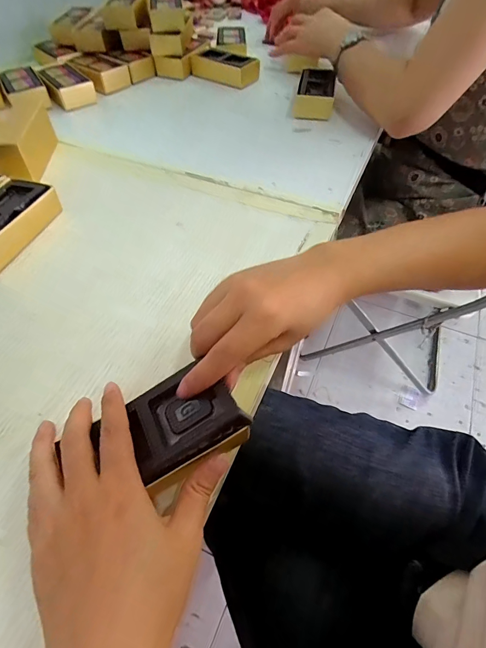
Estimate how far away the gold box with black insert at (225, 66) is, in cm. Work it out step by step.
Edges: (191, 58), (259, 76)
True span ~ 12.6 cm
Span in the image = sqrt((259 - 191)**2 + (76 - 58)**2) = 70 px
Focal length ~ 350 px
Depth = focal length * true span / span in the image = 350 * 12.6 / 70 = 63.0 cm
